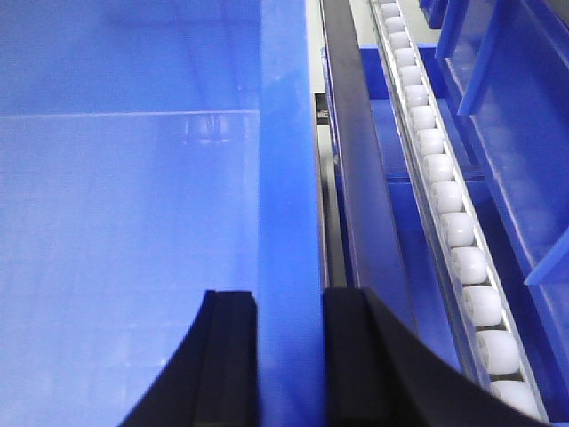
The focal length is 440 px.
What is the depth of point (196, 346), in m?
0.087
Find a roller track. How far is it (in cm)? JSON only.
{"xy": [448, 222], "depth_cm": 40.7}
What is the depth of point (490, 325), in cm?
34.0
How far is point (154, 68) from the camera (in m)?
0.293
